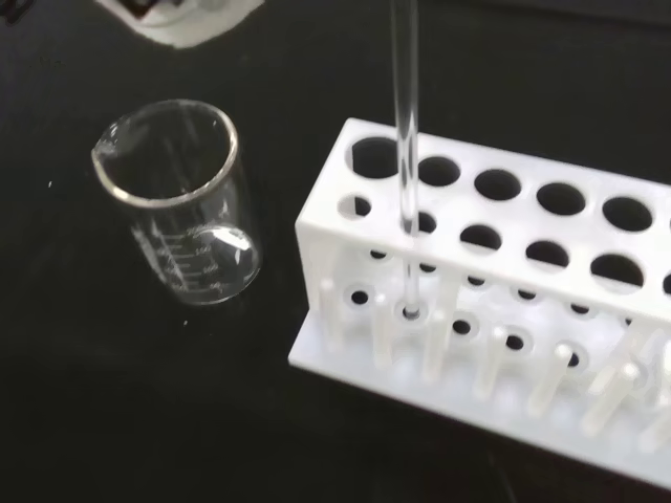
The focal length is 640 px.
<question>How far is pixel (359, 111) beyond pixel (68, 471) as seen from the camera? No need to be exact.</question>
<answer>13 centimeters, approximately.</answer>
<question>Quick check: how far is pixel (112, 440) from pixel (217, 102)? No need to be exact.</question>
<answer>Estimated: 25 centimeters.</answer>
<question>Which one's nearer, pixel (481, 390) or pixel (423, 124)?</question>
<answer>That's pixel (481, 390).</answer>
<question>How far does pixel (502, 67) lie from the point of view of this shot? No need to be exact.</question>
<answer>The depth is 47 centimeters.</answer>
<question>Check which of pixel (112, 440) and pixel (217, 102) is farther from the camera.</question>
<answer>Looks like pixel (217, 102).</answer>
